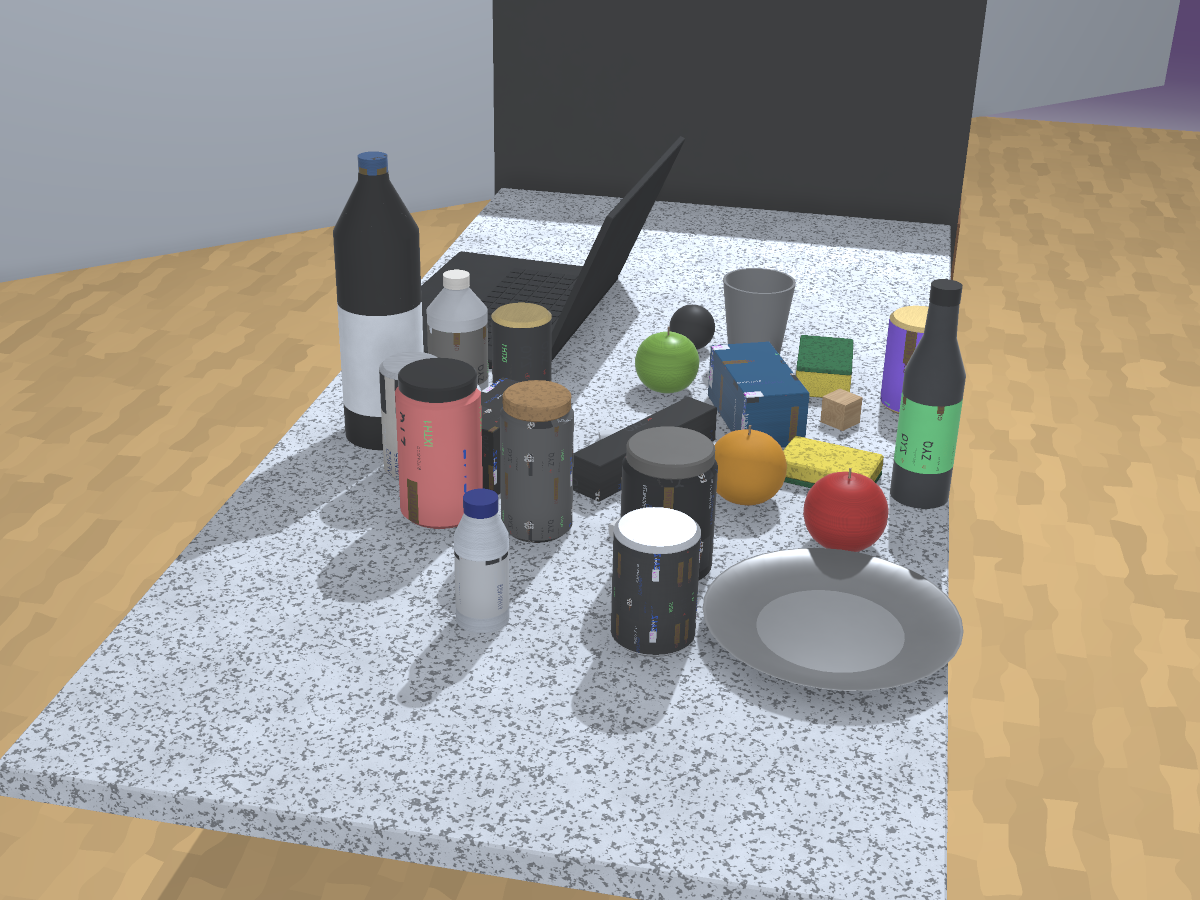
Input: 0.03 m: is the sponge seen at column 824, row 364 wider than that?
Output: yes
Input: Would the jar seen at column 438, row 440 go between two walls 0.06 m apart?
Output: no
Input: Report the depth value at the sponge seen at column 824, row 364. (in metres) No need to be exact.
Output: 1.8 m
